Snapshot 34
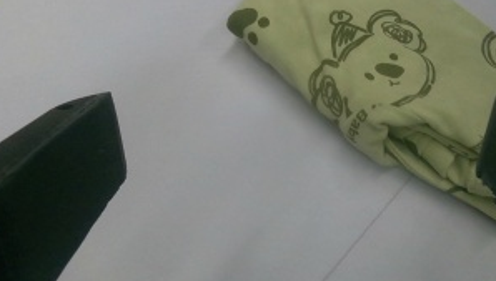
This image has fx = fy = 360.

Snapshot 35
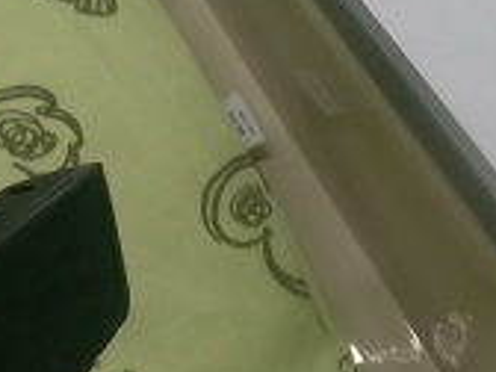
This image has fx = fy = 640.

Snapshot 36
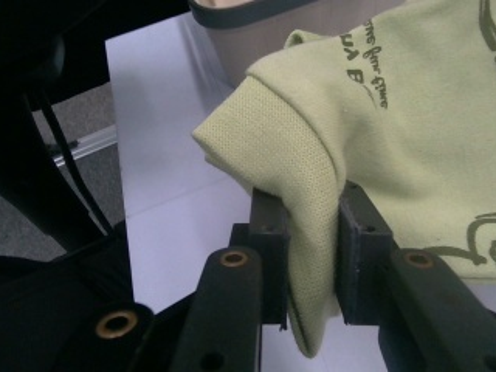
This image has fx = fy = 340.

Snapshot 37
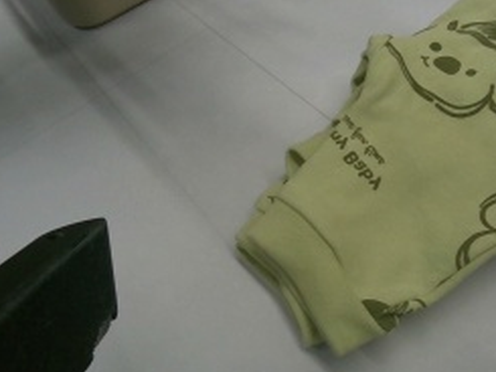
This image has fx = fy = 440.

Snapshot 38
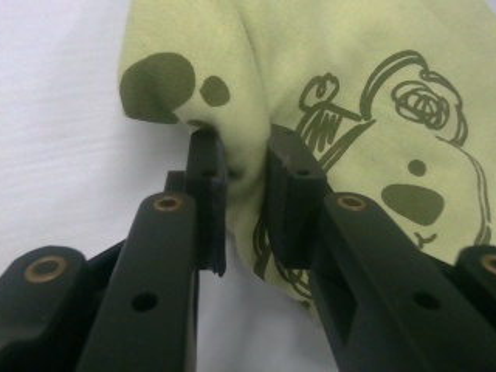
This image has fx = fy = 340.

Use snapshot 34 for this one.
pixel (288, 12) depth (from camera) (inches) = 9
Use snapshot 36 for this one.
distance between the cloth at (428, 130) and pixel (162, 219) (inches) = 8
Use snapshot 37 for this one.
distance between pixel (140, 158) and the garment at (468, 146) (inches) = 7
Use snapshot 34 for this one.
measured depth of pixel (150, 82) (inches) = 9
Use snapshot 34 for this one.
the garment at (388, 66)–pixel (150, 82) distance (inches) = 6
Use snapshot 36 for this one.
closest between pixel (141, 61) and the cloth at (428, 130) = cloth at (428, 130)
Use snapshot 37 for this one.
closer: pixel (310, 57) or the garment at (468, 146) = garment at (468, 146)
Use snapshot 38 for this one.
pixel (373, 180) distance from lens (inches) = 4
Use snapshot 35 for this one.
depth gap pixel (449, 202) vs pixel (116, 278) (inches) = 2
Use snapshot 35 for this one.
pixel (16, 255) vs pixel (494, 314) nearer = pixel (16, 255)
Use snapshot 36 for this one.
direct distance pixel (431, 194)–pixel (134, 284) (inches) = 8
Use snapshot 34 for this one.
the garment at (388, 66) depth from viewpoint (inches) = 8
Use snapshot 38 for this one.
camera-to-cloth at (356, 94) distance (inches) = 4
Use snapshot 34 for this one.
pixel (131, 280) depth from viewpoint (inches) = 7
